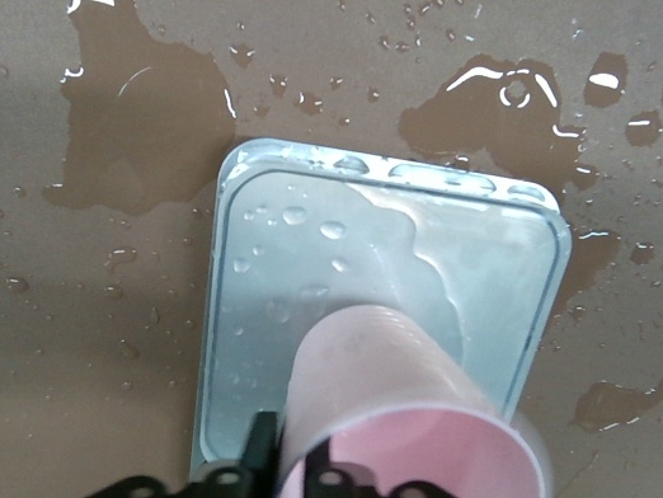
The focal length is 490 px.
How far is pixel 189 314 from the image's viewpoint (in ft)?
0.78

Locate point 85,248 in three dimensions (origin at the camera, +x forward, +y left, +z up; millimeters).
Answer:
(223, 113, 0)

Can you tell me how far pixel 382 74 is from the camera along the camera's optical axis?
0.21 m

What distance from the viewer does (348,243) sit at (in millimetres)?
191

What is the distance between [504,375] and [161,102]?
18.8 centimetres

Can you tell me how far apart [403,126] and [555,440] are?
200mm

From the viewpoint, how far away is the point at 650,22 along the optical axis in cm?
21.4

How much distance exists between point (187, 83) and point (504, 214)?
139 mm

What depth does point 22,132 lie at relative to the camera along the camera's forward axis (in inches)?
8.11

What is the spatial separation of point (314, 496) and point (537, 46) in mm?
198

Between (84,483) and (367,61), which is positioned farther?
(84,483)

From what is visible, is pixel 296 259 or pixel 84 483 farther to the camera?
pixel 84 483

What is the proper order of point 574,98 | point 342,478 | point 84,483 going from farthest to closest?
point 84,483 > point 574,98 > point 342,478

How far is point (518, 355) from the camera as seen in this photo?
213 millimetres

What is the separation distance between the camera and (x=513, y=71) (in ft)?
0.71

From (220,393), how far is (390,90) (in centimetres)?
14.9

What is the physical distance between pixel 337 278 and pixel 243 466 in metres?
0.09

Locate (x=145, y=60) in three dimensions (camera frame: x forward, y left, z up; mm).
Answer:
(202, 76, 76)

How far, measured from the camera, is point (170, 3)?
196 millimetres

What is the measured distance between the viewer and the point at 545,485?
11.40 inches

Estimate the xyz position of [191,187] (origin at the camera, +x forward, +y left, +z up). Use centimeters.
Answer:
(21.9, 6.2, 2.7)

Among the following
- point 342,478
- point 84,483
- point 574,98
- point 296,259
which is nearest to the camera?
point 342,478

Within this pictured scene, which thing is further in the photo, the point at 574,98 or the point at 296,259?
the point at 574,98
